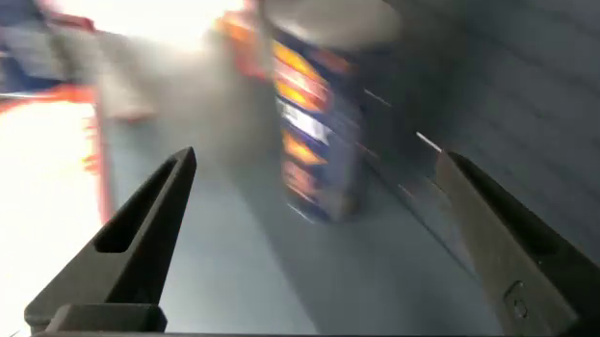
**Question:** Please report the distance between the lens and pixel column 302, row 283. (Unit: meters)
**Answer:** 0.304

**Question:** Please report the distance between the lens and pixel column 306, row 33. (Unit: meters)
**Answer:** 0.188

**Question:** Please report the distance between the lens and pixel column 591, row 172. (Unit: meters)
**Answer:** 0.186

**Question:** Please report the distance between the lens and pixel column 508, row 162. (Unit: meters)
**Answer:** 0.227

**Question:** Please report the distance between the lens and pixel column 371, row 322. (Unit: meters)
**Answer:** 0.285

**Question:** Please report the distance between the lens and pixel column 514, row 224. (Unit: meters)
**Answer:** 0.090

